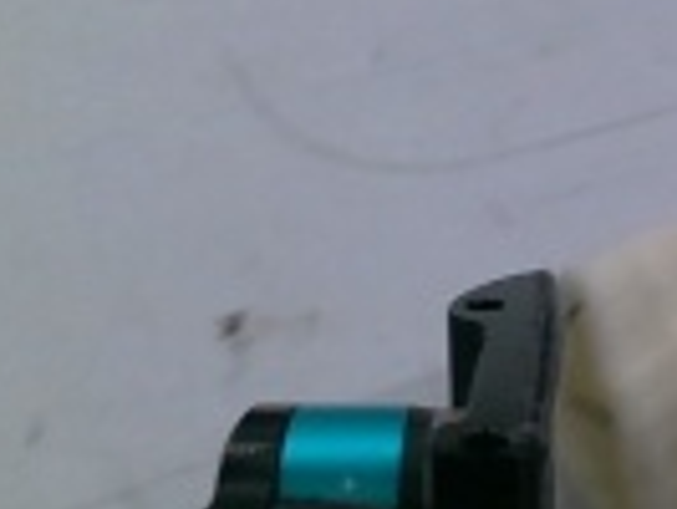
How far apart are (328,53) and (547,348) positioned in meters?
0.110

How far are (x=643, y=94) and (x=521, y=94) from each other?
0.069 feet

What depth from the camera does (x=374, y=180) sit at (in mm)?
169

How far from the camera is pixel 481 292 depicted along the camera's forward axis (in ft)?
0.329

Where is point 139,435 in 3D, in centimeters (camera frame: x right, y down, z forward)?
(-2.3, 2.2, 14.2)

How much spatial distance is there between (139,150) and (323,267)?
0.035 meters

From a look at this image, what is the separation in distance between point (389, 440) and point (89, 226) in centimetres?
9.3

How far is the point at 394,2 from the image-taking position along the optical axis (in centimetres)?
19.7

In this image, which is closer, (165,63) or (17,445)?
(17,445)

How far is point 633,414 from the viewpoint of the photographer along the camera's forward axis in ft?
0.433

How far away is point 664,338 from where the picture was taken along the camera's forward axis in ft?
0.465

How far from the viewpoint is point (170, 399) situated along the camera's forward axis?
0.145m

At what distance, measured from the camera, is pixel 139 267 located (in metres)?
0.159

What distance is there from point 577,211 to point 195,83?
0.063 metres

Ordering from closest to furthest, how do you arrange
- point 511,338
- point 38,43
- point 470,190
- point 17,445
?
point 511,338, point 17,445, point 470,190, point 38,43

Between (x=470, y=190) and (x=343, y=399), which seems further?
(x=470, y=190)

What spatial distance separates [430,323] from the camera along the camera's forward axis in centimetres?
15.2

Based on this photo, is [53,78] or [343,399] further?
[53,78]

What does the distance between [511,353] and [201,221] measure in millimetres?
86

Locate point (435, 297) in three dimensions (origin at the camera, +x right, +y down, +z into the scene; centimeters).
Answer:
(1.4, 0.6, 15.5)

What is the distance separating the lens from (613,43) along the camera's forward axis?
191mm

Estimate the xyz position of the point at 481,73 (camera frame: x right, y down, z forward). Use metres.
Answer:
(0.024, -0.030, 0.186)

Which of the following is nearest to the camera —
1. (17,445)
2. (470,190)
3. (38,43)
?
(17,445)
